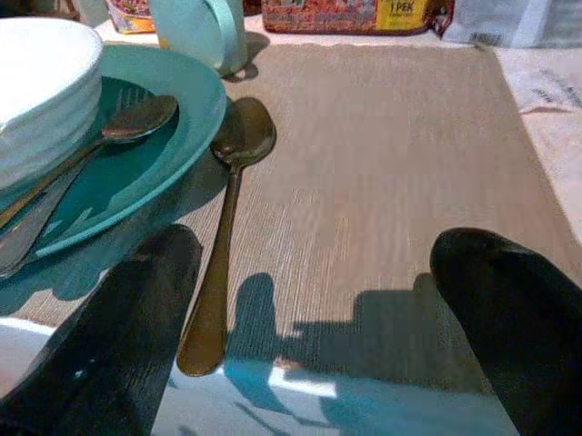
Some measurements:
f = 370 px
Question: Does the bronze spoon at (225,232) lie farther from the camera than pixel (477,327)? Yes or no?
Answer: Yes.

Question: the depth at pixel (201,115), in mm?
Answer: Close to 213 millimetres.

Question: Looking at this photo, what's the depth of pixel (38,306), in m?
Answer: 0.154 metres from the camera.

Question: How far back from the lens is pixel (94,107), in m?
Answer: It's about 0.185 metres away.

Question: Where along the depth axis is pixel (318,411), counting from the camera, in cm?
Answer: About 13.0 centimetres from the camera.

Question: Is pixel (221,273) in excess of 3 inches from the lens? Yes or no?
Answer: Yes.

